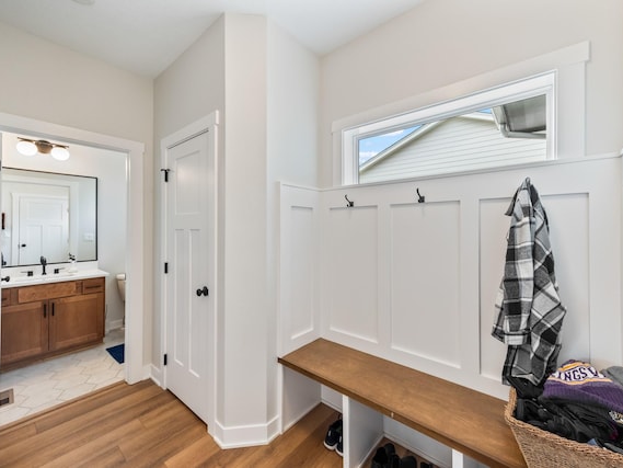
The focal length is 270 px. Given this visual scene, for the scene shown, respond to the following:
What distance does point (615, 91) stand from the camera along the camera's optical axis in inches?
43.1

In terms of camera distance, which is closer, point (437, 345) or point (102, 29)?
point (437, 345)

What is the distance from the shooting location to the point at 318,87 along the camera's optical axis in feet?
6.84

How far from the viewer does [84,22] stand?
1795 mm

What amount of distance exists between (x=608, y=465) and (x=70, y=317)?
13.2 feet

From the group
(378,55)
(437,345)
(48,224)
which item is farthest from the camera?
(48,224)

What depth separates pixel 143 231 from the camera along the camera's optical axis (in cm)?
241

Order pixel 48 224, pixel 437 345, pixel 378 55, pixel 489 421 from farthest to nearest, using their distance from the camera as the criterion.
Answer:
pixel 48 224
pixel 378 55
pixel 437 345
pixel 489 421

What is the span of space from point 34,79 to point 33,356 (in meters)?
2.53

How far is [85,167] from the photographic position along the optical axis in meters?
3.37

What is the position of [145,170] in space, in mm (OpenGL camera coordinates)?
(-1467, 560, -2410)

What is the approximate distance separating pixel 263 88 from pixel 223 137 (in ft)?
1.31

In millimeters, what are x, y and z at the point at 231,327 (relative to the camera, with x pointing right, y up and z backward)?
(-489, -572, -1667)

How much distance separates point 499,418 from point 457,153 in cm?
135

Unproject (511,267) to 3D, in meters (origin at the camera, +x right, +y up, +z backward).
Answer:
(0.86, -0.15, -1.14)

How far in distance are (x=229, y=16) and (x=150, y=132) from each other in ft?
4.26

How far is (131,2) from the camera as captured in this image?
1.63 m

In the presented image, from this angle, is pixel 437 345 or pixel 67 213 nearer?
pixel 437 345

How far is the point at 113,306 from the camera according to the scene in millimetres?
3575

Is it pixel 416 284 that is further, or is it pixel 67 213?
pixel 67 213

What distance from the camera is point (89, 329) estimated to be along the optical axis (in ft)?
9.90

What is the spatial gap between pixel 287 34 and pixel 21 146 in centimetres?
306

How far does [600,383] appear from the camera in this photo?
0.89m
